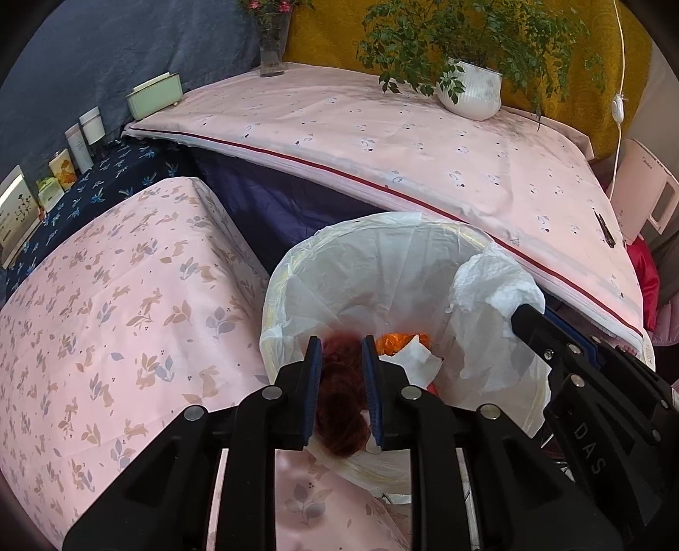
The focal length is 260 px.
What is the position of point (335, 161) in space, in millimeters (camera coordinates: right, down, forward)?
(-6, -138, 296)

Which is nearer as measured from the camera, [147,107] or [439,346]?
[439,346]

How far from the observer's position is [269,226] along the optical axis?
0.72 meters

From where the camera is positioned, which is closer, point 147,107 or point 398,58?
point 398,58

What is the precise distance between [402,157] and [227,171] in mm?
551

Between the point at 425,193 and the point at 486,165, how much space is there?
16.1 cm

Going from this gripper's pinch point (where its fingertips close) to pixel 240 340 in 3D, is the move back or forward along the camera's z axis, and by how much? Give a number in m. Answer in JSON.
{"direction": "forward", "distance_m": 0.064}

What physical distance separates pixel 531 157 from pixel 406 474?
1.810 ft

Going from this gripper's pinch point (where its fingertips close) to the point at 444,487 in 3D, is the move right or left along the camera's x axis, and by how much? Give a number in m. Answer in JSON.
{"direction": "right", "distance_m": 0.024}

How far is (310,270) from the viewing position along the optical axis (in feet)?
0.80

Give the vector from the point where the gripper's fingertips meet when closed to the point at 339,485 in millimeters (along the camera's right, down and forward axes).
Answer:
(-1, 106, 3)

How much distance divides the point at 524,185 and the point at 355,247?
0.901 feet

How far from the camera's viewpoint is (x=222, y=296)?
8.69 inches

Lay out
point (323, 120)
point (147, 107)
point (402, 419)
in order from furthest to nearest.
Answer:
1. point (147, 107)
2. point (323, 120)
3. point (402, 419)

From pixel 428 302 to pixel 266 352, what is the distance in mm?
234

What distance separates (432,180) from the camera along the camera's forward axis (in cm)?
27.3

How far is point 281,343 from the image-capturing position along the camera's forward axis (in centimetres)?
18.0

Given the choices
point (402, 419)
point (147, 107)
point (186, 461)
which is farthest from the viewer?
point (147, 107)

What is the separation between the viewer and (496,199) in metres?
0.26

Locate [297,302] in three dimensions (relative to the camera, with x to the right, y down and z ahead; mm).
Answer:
(-38, 24, 229)

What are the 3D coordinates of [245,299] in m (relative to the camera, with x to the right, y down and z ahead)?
(-0.097, 0.024, 0.253)

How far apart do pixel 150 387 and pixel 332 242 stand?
0.713 feet

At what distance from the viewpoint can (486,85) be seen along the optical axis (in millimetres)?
387

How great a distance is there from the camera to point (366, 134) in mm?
352

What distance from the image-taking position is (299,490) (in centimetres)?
12.6

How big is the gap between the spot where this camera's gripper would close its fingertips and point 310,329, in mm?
128

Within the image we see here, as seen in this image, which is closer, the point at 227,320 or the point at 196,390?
the point at 196,390
